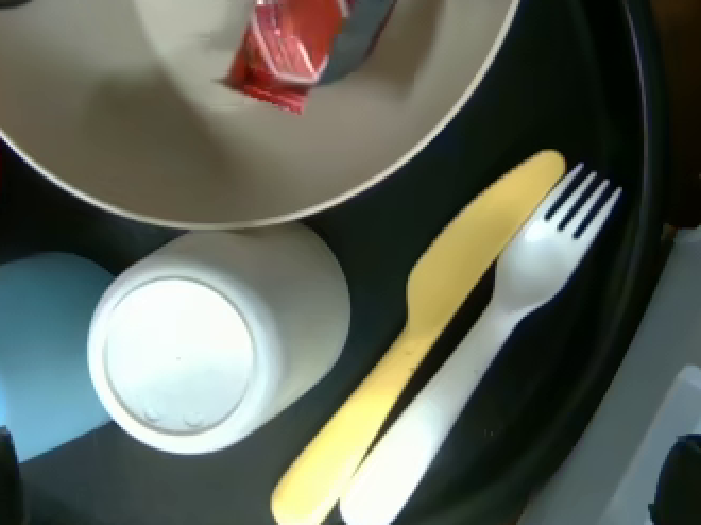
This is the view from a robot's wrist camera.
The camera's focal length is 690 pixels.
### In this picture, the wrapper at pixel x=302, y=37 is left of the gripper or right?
left

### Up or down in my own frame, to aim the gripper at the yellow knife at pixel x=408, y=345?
down

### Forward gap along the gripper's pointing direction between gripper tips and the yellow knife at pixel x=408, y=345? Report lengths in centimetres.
14.7

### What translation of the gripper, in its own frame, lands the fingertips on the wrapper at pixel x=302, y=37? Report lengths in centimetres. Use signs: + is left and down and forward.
(1.2, -3.4, 13.7)

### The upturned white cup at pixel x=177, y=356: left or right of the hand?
left

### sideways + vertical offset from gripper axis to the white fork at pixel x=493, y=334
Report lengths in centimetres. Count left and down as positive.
(-5.6, 7.4)

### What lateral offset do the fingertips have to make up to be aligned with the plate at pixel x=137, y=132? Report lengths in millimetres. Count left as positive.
79

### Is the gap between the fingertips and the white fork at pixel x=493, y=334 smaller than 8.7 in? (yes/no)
yes

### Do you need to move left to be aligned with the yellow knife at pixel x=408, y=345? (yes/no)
no

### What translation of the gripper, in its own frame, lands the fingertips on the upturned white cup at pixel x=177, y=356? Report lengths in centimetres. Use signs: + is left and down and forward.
(4.6, 4.4, 8.5)

